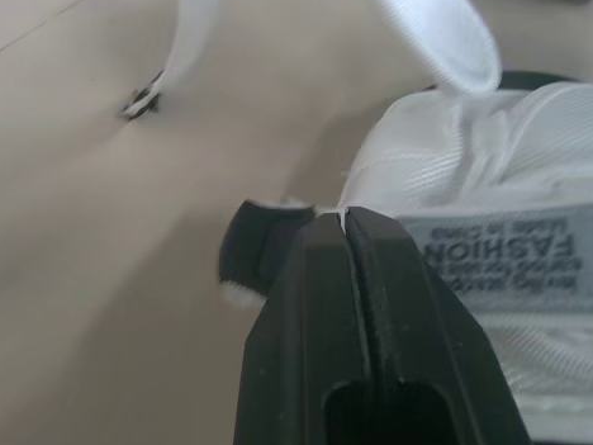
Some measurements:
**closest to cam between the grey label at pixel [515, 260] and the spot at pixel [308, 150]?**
the grey label at pixel [515, 260]

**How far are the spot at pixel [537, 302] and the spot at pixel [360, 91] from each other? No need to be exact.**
5 in

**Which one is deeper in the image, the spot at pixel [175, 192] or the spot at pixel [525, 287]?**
the spot at pixel [175, 192]

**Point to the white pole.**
I'd need a view that shows the white pole, and this one doesn't.

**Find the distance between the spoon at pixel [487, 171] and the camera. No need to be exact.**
I can't spot any spoon.

